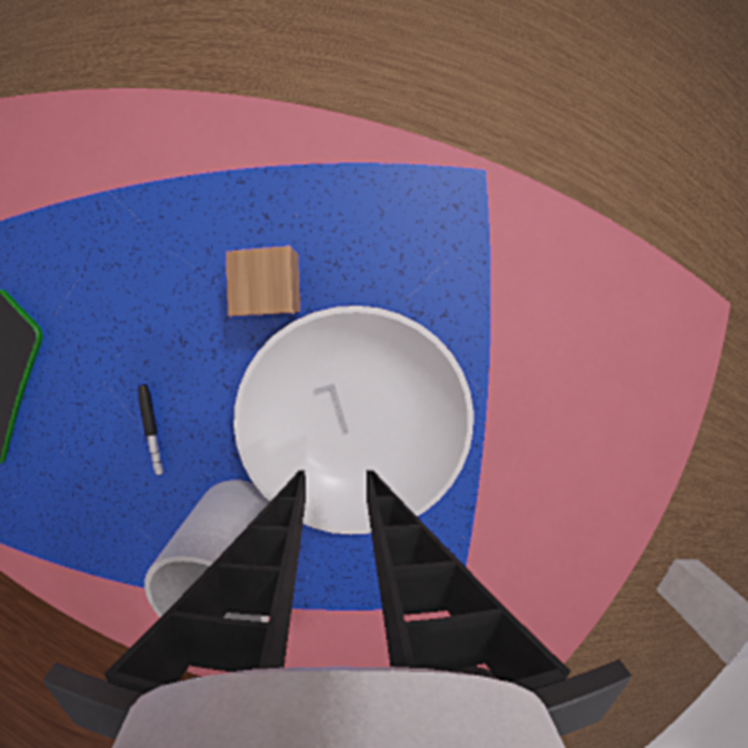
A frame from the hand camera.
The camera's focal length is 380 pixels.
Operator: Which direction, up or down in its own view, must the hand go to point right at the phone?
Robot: up
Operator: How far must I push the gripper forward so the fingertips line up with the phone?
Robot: 3.6 inches
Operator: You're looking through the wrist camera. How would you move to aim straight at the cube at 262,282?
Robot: 1.5 inches to the left, 3.4 inches up
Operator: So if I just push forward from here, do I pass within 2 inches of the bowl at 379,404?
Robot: yes
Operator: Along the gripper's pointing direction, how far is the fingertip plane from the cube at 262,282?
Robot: 2.2 inches
